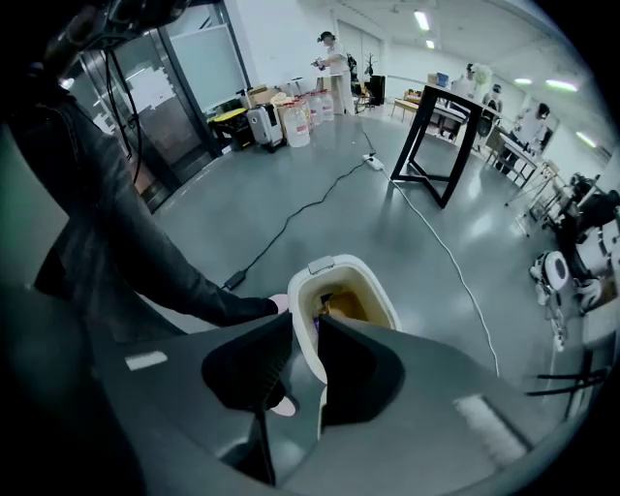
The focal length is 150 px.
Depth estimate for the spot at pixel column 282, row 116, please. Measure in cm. 129.5 cm
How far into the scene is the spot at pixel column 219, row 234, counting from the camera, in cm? 99.2 cm
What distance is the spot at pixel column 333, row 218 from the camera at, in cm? 90.7 cm
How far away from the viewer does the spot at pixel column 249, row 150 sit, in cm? 172.5 cm
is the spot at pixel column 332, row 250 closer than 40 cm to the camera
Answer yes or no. No
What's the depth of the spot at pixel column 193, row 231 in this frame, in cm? 107.4 cm
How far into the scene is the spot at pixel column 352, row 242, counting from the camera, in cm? 80.0 cm
